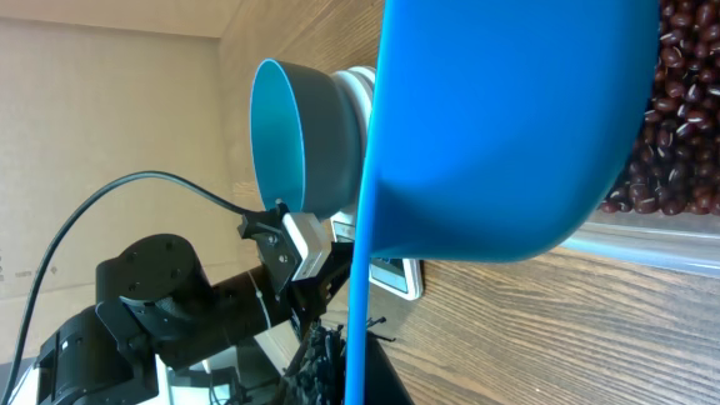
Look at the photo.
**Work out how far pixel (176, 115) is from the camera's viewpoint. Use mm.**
Approximately 1068mm.

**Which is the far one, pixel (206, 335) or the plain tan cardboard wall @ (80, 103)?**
The plain tan cardboard wall @ (80, 103) is further.

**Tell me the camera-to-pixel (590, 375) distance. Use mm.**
Around 238mm.

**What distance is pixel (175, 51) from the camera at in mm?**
Around 1049mm.

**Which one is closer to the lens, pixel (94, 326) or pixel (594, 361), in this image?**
It looks like pixel (594, 361) is nearer.

